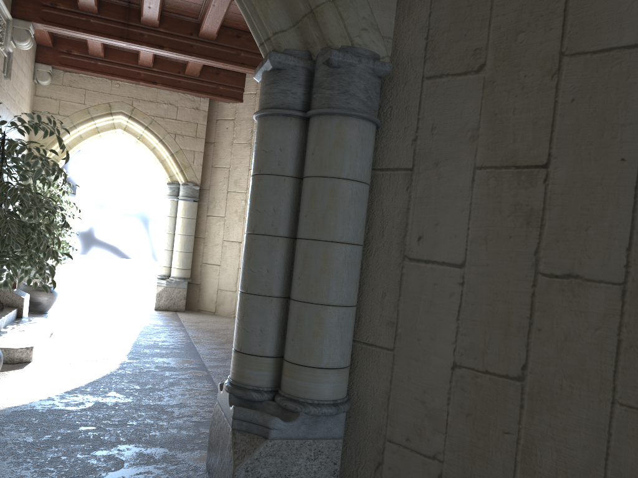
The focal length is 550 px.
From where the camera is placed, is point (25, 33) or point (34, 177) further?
point (25, 33)

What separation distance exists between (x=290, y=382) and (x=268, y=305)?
0.30 meters

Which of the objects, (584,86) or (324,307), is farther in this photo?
(324,307)

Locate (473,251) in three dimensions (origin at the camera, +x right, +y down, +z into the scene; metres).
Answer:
(0.52, -0.05, 1.87)

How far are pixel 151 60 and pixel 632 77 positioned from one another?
6.34 metres

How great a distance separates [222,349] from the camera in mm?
5228

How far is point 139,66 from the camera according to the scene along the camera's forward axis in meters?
7.08

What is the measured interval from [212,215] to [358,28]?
5.92m

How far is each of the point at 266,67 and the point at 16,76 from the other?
4.89m

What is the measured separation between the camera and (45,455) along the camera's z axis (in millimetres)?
2412

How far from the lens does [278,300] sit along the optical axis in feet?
6.94

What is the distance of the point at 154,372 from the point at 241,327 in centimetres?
219

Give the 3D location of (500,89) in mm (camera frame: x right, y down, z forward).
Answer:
(605, -585, 1838)

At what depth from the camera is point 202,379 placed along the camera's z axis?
13.2 ft

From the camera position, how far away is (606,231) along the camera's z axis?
5.24 ft

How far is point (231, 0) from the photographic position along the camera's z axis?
4.93m

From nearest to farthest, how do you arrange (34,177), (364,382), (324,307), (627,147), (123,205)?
(627,147)
(324,307)
(364,382)
(34,177)
(123,205)

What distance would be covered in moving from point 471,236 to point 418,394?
1.96 feet

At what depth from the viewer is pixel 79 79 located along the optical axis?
6991 millimetres

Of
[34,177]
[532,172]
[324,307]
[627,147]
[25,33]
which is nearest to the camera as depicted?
[627,147]

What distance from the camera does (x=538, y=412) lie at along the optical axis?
1697mm

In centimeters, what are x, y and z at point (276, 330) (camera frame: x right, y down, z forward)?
(-16, 25, 212)

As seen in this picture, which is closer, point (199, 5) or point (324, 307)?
point (324, 307)
